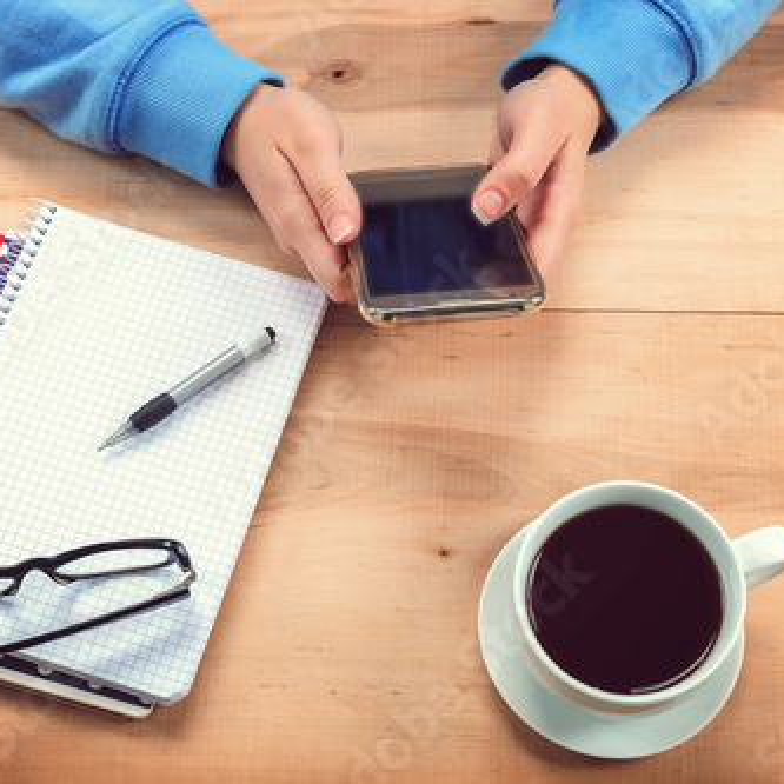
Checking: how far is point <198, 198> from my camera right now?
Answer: 67.5 cm.
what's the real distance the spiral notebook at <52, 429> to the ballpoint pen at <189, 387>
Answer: 6.6 cm.
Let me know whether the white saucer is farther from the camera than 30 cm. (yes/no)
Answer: Yes.
